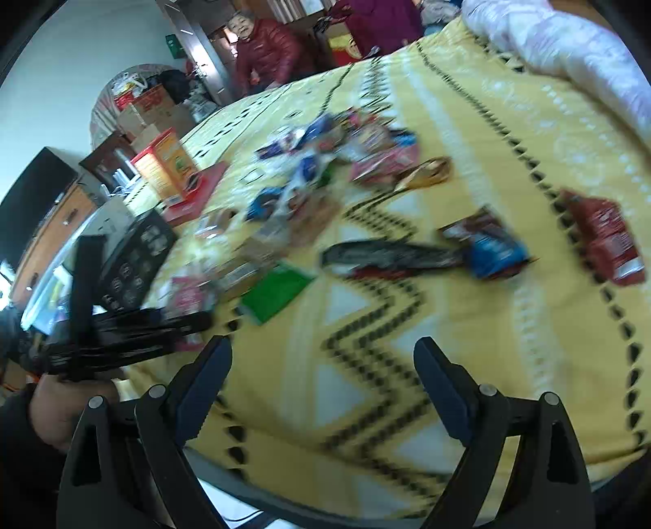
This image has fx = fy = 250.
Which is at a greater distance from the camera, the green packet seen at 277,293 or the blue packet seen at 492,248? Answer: That would be the green packet.
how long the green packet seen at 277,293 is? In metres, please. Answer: Around 0.062 m long.
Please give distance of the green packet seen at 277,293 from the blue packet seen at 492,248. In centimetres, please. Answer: Roughly 17.8 cm.
